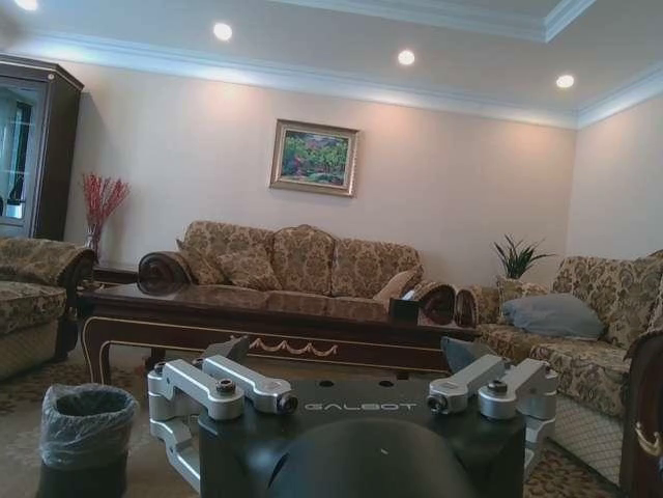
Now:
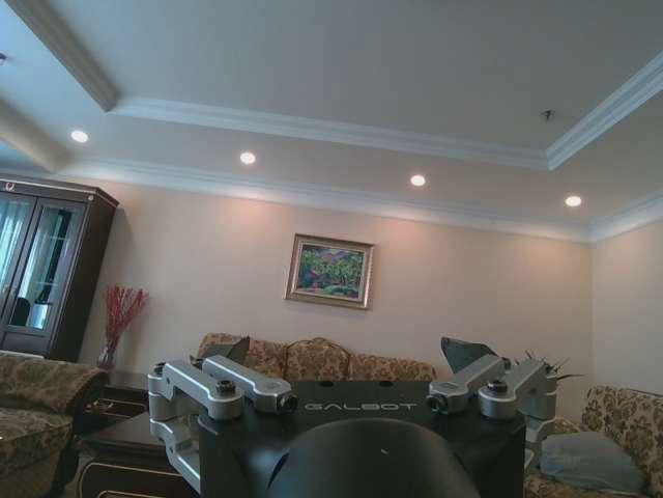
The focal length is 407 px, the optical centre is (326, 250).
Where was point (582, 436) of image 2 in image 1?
[552, 296]
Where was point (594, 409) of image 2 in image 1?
[565, 277]
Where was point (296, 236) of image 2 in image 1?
[278, 121]
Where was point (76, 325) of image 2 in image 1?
[55, 216]
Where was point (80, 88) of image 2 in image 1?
out of view
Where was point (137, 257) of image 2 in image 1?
[111, 146]
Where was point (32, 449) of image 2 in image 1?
[31, 312]
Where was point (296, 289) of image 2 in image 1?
[280, 177]
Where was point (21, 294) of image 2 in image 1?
out of view
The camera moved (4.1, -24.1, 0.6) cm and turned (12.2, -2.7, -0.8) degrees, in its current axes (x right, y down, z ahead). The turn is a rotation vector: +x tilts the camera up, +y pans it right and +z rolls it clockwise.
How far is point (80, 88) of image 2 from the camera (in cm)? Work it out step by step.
Same point in image 1: out of view, so can't triangulate
Depth ≈ 288.3 cm
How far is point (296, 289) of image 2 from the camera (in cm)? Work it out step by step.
Same point in image 1: (280, 177)
Lens distortion: small
With the camera's turn undone = (280, 177) rotated by (-12.2, 2.7, 0.8) degrees = (300, 264)
Shift in y = 264 - 289 = -25 px
Pixels from centre = 264 - 250 = 14 px
Depth = (focal length · move down - pixels from centre · move ahead) / shift = (407 · (-24.1) - 14 · 0.6) / (-25) = (-9808.7 - 8.4) / (-25) = -9817.1 / (-25) = 392.7 cm
